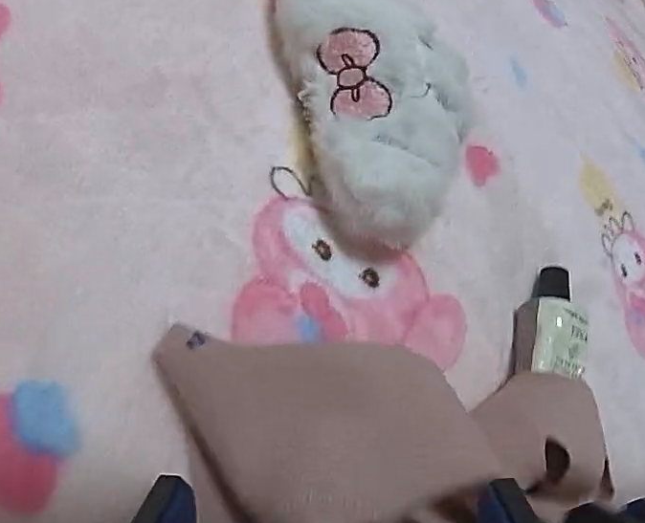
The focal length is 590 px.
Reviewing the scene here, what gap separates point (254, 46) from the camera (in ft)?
0.570

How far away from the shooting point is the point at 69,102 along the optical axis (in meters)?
0.135

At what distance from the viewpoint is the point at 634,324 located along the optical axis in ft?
0.856

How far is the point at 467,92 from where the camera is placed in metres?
0.184

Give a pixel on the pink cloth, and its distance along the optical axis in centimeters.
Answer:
(334,453), 11.6 centimeters

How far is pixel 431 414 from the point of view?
0.125 meters

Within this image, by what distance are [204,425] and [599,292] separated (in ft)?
0.659

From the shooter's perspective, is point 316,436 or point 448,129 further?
point 448,129

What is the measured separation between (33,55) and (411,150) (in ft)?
0.349

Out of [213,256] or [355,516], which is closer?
[355,516]

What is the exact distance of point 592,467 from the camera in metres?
0.161

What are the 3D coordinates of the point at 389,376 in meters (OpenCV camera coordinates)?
(0.015, 0.025, 0.128)

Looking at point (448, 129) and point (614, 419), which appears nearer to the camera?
point (448, 129)

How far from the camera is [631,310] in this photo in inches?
10.34

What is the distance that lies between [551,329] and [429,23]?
0.118 m

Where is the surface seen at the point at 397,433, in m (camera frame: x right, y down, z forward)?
(0.016, 0.036, 0.120)

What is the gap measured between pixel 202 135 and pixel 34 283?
62 mm

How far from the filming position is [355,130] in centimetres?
16.6
